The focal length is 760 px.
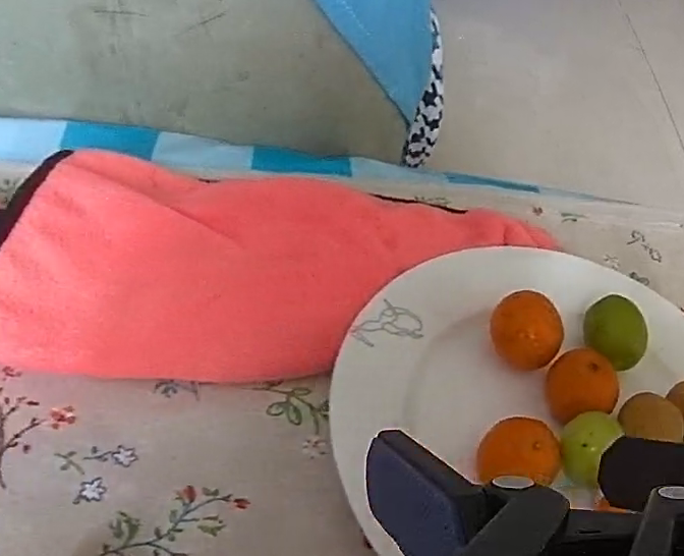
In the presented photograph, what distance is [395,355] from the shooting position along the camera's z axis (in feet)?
1.013

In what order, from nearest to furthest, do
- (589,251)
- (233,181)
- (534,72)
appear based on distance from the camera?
(233,181), (589,251), (534,72)

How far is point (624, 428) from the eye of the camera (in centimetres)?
29.0

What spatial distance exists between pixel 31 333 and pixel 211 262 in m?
0.080

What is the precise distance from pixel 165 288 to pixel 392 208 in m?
0.124

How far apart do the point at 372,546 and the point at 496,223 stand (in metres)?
0.177

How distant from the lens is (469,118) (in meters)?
1.112

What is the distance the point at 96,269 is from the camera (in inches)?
11.82

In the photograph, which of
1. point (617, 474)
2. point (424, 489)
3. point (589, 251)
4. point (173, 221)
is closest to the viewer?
point (424, 489)

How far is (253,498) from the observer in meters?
0.266

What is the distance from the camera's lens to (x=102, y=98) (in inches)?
16.89

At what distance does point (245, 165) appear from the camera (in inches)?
16.47

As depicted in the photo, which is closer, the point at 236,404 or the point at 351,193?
the point at 236,404

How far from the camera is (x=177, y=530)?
0.823 feet

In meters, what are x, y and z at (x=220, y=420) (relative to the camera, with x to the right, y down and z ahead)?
(-0.046, 0.055, 0.289)

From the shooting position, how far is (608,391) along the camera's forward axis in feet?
0.965

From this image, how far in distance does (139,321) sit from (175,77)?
0.593 ft

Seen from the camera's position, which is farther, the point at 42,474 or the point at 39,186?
the point at 39,186

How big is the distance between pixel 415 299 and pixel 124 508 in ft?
0.494

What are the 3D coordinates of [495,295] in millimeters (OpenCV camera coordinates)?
(71, 8, 346)

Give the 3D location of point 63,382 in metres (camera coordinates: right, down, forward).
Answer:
(-0.110, 0.042, 0.287)

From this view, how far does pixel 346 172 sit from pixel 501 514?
34.0cm

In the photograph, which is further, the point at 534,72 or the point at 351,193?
the point at 534,72
